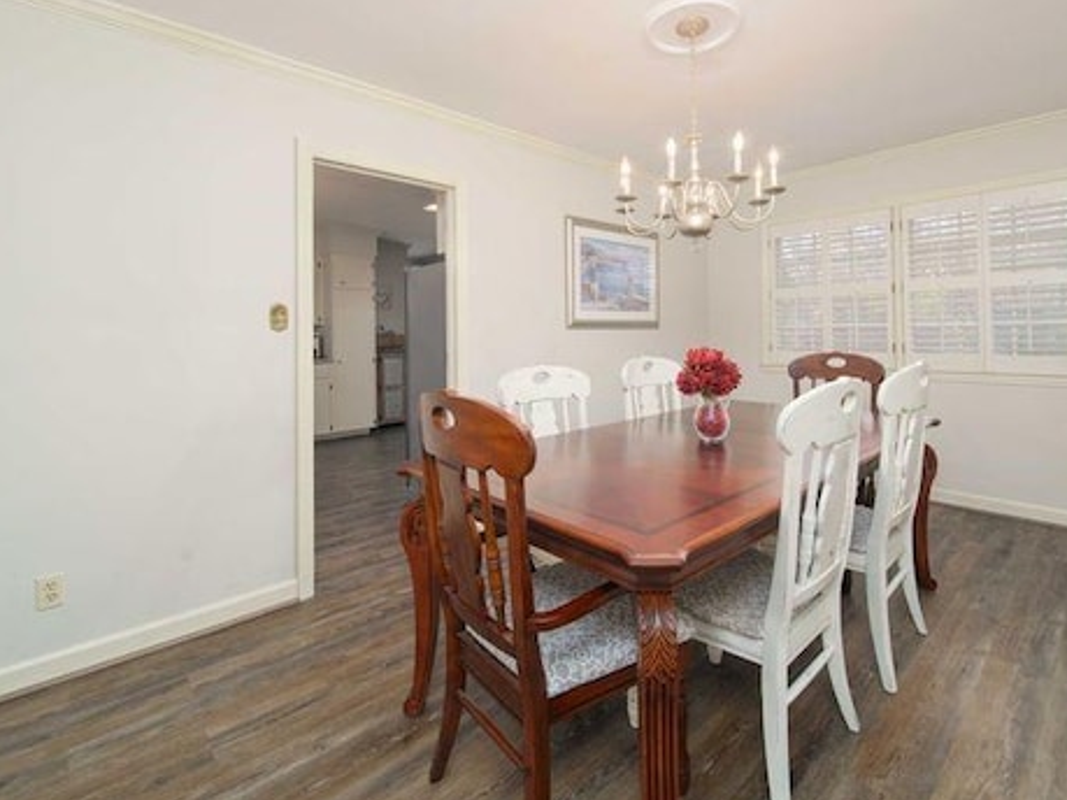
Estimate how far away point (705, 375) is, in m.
2.04
